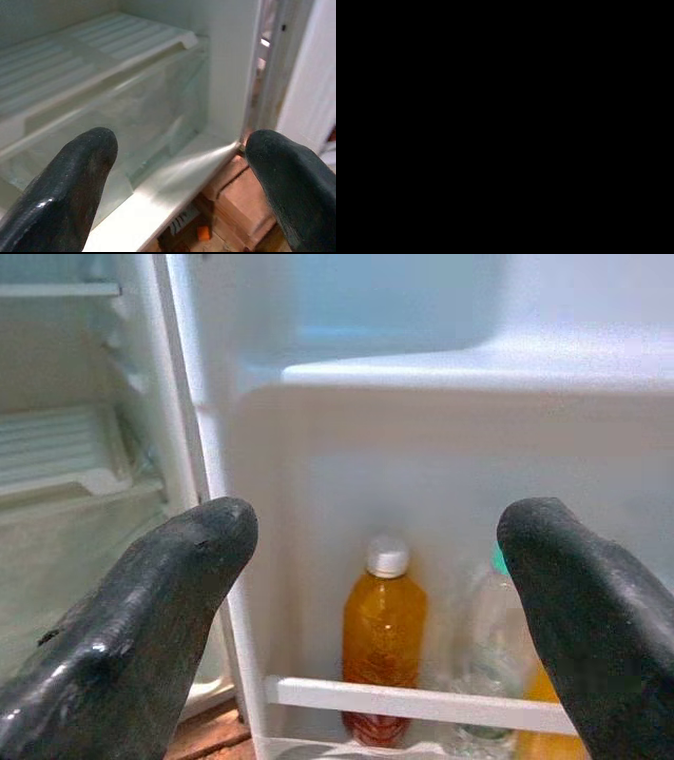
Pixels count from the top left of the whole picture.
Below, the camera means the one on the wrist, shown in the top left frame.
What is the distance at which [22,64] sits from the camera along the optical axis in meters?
0.285

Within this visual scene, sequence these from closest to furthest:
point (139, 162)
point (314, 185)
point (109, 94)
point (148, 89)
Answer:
point (314, 185), point (109, 94), point (148, 89), point (139, 162)

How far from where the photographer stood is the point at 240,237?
466 mm

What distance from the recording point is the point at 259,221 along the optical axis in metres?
0.403

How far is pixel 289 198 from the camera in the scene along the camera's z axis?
72 millimetres

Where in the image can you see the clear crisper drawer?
(131, 121)

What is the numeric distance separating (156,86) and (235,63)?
0.478 ft

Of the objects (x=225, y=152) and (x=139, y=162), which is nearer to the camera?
(x=139, y=162)

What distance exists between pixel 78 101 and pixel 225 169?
347 mm

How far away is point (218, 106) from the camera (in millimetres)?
452

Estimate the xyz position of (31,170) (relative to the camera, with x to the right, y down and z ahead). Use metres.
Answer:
(-0.152, 0.049, 0.235)

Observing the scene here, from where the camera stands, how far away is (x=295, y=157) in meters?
0.069

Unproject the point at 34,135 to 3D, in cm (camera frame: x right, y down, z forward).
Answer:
(-14.0, 1.0, 22.1)

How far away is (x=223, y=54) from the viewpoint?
1.211 ft

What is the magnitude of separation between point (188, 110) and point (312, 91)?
8.15 inches

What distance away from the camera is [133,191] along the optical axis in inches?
15.56

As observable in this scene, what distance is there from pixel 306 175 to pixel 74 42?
13.56 inches

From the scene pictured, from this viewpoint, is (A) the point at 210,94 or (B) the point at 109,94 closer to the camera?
(B) the point at 109,94
